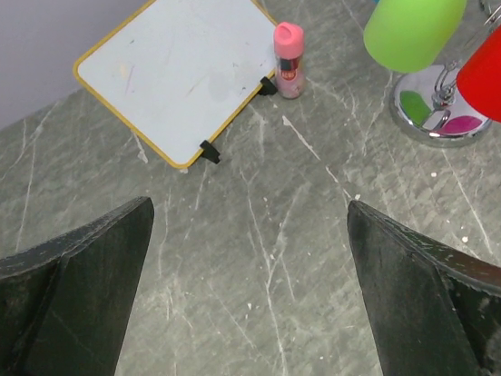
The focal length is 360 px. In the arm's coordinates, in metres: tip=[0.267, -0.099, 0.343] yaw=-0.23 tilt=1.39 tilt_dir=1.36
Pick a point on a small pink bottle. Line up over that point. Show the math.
Small pink bottle: pixel (288, 34)
Going straight down, the gripper lands at: (287, 311)
Offset right in the picture ≈ 0.018 m
Offset up in the picture ≈ 0.331 m
Picture right, in the arm's axes = (cos(yaw), sin(yaw)) = (cos(-0.23), sin(-0.23)) = (0.974, -0.228)
Picture up, in the arm's axes = (-sin(yaw), cos(yaw)) = (0.228, 0.974)
Move = offset right × picture right + offset up × picture up = 0.018 × (0.974, -0.228) + 0.331 × (0.228, 0.974) = (0.093, 0.318) m
Target = tip + move = (0.267, -0.099) + (0.093, 0.318) = (0.360, 0.219) m
Distance to move = √(0.093² + 0.318²) = 0.331 m
Lined up before the move (within 0.02 m)? 0.331 ≥ 0.02, so no
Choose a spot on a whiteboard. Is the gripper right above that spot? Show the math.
Whiteboard: pixel (177, 71)
Going straight down, the gripper lands at: (287, 311)
Offset right in the picture ≈ -0.150 m
Offset up in the picture ≈ 0.324 m
Picture right, in the arm's axes = (cos(yaw), sin(yaw)) = (cos(-0.23), sin(-0.23)) = (0.974, -0.228)
Picture up, in the arm's axes = (-sin(yaw), cos(yaw)) = (0.228, 0.974)
Move = offset right × picture right + offset up × picture up = -0.150 × (0.974, -0.228) + 0.324 × (0.228, 0.974) = (-0.072, 0.350) m
Target = tip + move = (0.267, -0.099) + (-0.072, 0.350) = (0.195, 0.251) m
Distance to move = √((-0.072)² + 0.350²) = 0.357 m
Lined up (within 0.02 m)? 0.357 ≥ 0.02, so no
